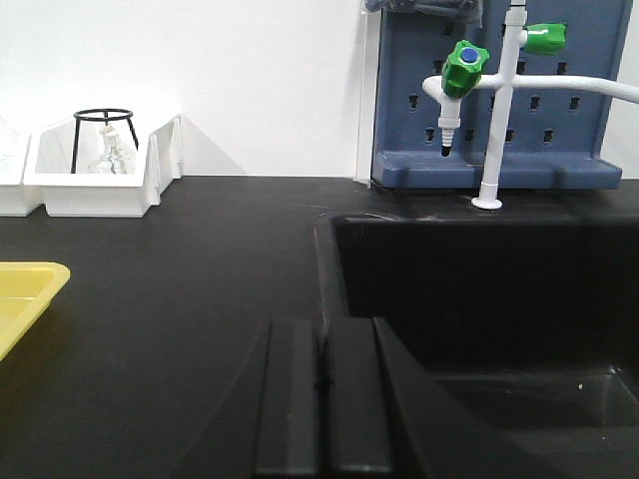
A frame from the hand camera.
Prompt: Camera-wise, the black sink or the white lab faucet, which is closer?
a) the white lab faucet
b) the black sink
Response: a

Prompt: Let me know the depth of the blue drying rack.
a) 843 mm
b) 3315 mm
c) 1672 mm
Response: a

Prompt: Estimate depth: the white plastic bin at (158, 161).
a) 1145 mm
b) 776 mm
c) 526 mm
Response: b

